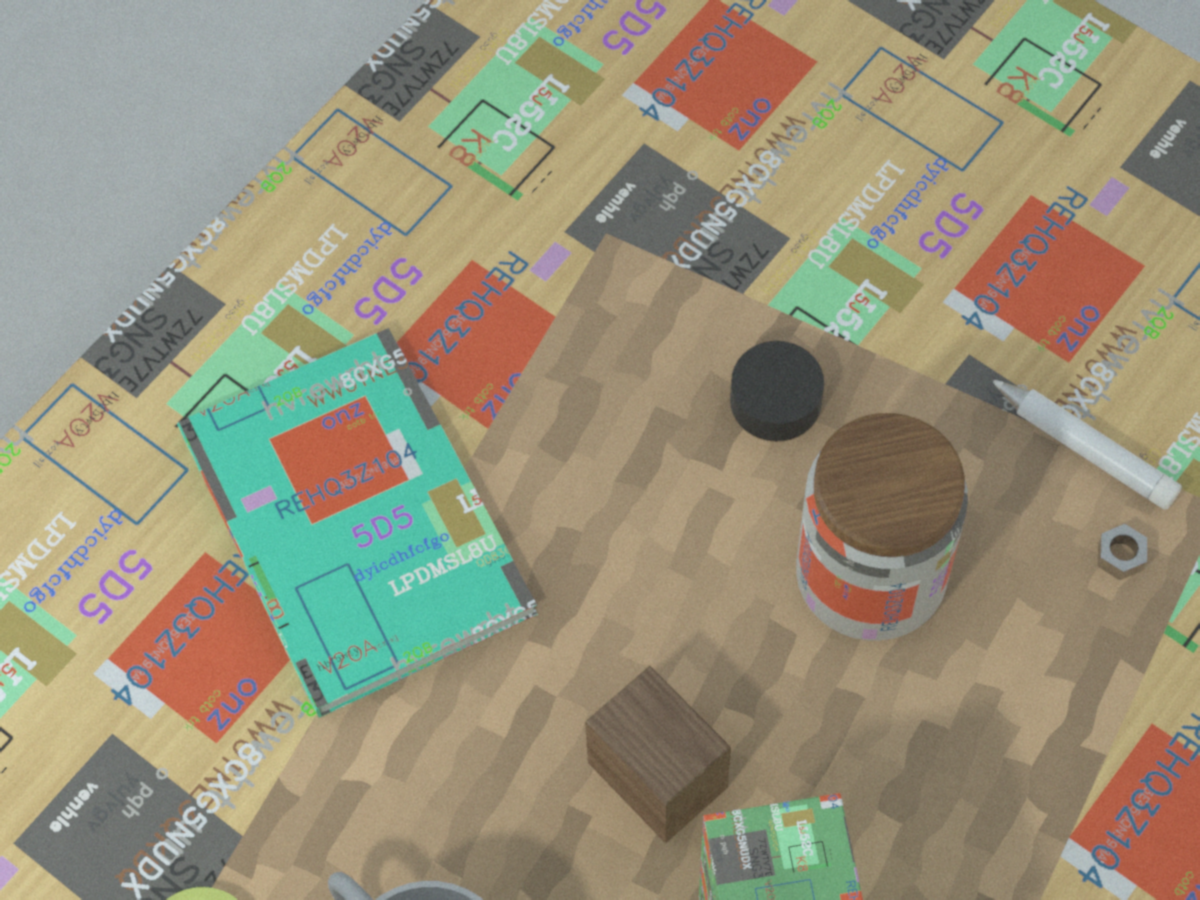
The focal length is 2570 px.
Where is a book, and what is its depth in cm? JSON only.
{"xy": [356, 521], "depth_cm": 147.2}
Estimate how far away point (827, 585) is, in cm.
140.3
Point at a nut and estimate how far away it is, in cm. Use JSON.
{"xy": [1128, 540], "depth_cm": 146.7}
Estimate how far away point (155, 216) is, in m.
2.585
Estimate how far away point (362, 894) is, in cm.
129.9
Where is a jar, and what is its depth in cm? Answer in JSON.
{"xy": [880, 526], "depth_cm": 134.0}
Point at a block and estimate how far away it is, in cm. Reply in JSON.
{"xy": [657, 754], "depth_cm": 135.1}
